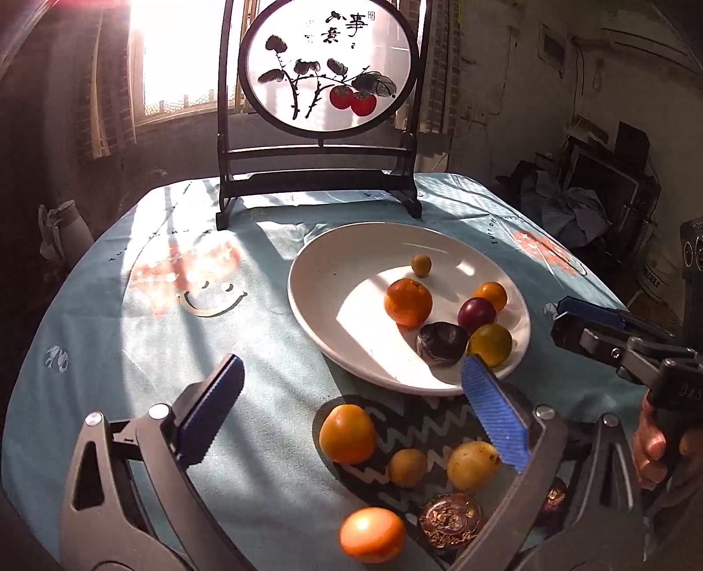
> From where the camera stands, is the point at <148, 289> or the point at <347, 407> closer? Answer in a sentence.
Of the point at <347, 407> and the point at <148, 289>, the one nearer the lens is the point at <347, 407>.
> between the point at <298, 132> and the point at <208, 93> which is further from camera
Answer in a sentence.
Seen from the camera, of the point at <298, 132> and the point at <208, 93> the further one is the point at <208, 93>.
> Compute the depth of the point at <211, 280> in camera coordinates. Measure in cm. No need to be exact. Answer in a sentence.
From where the picture was taken, the point at <211, 280> is about 29 centimetres away.
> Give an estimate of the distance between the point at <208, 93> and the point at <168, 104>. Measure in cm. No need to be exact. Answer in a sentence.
In the real scene, the point at <208, 93> and the point at <168, 104> are separated by 17 centimetres, point to point.
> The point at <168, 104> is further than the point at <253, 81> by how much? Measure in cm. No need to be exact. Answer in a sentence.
The depth of the point at <168, 104> exceeds that of the point at <253, 81> by 35 centimetres.
